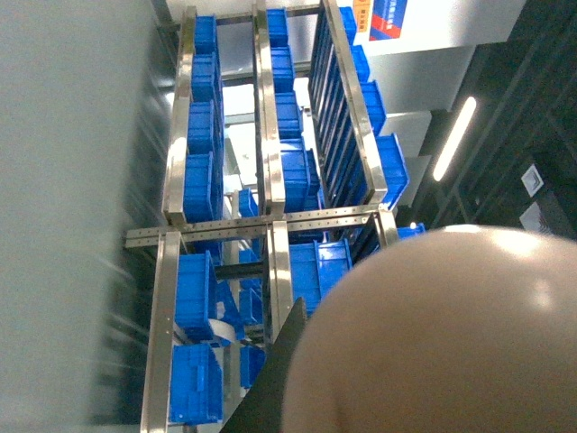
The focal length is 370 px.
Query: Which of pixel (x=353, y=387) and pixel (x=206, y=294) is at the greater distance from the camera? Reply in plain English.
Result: The farther one is pixel (x=206, y=294).
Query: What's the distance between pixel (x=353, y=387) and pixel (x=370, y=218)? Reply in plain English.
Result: Straight line: 191.9 centimeters.
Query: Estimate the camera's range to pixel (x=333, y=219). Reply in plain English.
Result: Roughly 197.9 centimeters.
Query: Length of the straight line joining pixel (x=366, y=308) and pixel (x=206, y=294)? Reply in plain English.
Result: Roughly 172.5 centimeters.
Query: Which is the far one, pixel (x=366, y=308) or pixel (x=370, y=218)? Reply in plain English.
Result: I'd go with pixel (x=370, y=218).
